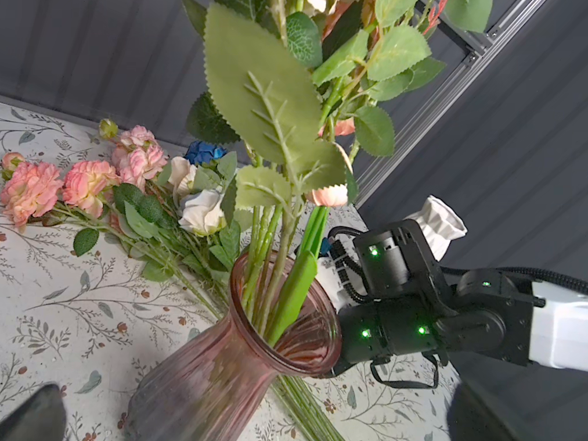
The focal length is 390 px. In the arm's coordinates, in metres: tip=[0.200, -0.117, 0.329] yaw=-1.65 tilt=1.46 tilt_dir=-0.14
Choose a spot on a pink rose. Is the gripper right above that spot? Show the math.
Pink rose: pixel (30, 191)
Going straight down, the gripper lands: below the image
Offset right in the image ≈ -0.133 m
Offset up in the image ≈ 0.306 m
Image right, in the arm's axes = (cos(yaw), sin(yaw)) = (cos(-1.65), sin(-1.65)) = (-0.079, -0.997)
Image up, in the arm's axes = (-sin(yaw), cos(yaw)) = (0.997, -0.079)
Move = offset right * image right + offset up * image up = -0.133 * (-0.079, -0.997) + 0.306 * (0.997, -0.079) = (0.316, 0.108) m
New position = tip + move = (0.200, -0.117) + (0.316, 0.108) = (0.516, -0.009) m
Length of the move = sqrt(0.316^2 + 0.108^2) = 0.334 m
Lined up (within 0.02 m)? 0.334 >= 0.02, so no
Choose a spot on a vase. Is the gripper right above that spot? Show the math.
Vase: pixel (196, 400)
Going straight down, the gripper lands: below the image
Offset right in the image ≈ 0.069 m
Offset up in the image ≈ 0.118 m
Image right, in the arm's axes = (cos(yaw), sin(yaw)) = (cos(-1.65), sin(-1.65)) = (-0.079, -0.997)
Image up, in the arm's axes = (-sin(yaw), cos(yaw)) = (0.997, -0.079)
Move = offset right * image right + offset up * image up = 0.069 * (-0.079, -0.997) + 0.118 * (0.997, -0.079) = (0.112, -0.078) m
New position = tip + move = (0.200, -0.117) + (0.112, -0.078) = (0.312, -0.195) m
Length of the move = sqrt(0.112^2 + (-0.078)^2) = 0.136 m
Lined up (within 0.02 m)? 0.136 >= 0.02, so no
